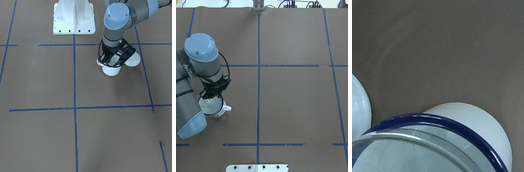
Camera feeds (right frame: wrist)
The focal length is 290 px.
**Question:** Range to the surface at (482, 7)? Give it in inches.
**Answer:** Estimated at 9.9 inches.

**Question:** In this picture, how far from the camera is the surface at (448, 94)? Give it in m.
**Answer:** Its depth is about 0.265 metres.

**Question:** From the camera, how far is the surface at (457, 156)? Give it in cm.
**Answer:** It's about 16.8 centimetres away.

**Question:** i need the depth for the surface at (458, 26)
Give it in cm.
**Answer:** Looks like 25.9 centimetres.

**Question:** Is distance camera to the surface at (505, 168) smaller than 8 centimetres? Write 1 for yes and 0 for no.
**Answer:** 0

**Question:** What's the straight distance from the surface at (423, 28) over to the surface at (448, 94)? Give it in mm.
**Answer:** Just about 65 millimetres.

